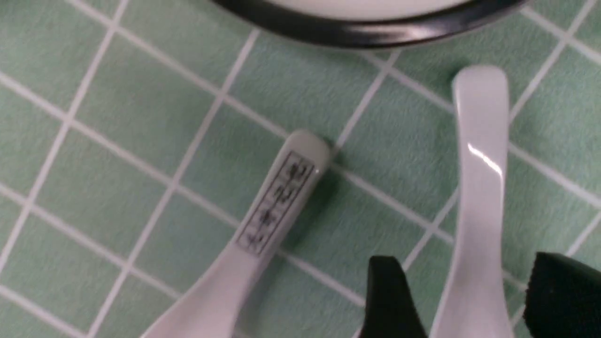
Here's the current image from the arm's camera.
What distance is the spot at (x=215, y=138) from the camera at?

16.5cm

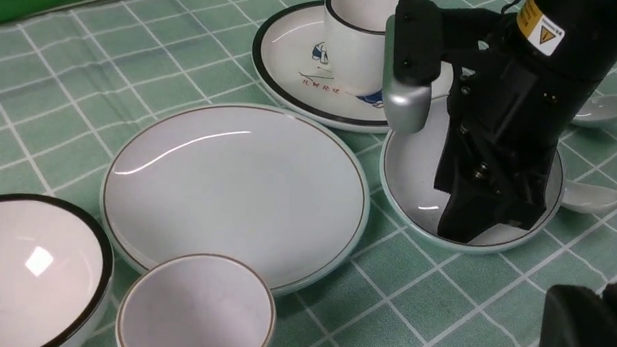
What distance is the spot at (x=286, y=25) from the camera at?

58.6cm

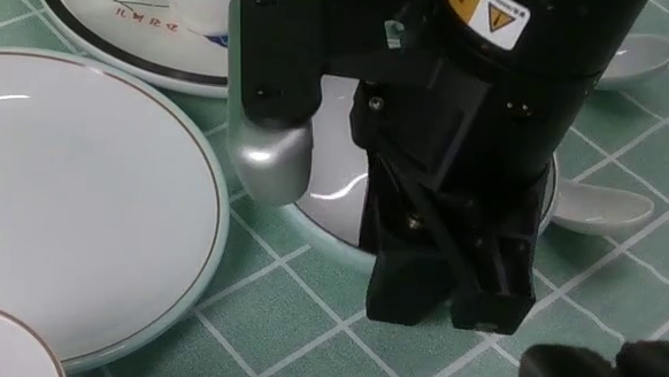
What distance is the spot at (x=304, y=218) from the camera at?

45.9cm

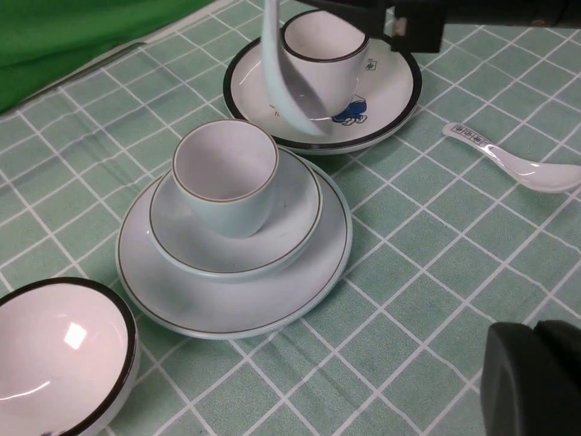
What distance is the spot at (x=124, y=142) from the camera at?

52.1cm

